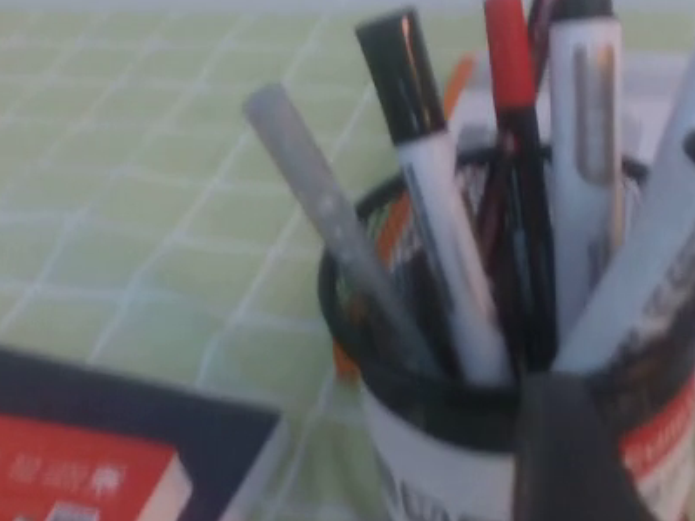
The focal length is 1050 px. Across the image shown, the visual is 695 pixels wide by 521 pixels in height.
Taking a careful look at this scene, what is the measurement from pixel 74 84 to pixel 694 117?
1.363 feet

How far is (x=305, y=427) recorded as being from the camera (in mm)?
353

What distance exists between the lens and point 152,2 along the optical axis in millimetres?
636

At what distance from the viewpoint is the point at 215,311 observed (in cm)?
40.2

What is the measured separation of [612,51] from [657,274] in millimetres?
68

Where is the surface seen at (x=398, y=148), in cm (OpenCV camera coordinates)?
(1.3, -2.8, 26.4)

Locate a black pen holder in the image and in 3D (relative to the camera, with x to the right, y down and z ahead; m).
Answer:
(464, 499), at (0.027, 0.055, 0.245)

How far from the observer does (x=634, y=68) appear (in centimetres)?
48.5

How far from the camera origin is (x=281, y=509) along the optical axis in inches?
12.97

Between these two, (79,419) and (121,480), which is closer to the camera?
(121,480)

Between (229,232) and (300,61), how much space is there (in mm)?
140

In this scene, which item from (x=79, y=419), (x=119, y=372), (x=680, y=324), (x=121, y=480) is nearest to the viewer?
(x=680, y=324)

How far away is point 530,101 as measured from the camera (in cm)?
25.8

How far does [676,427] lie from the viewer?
0.799 ft

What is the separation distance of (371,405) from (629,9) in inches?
14.51

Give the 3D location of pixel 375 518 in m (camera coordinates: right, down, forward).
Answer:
(0.008, 0.079, 0.321)

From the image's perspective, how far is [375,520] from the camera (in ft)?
1.052

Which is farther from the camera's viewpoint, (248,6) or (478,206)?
(248,6)
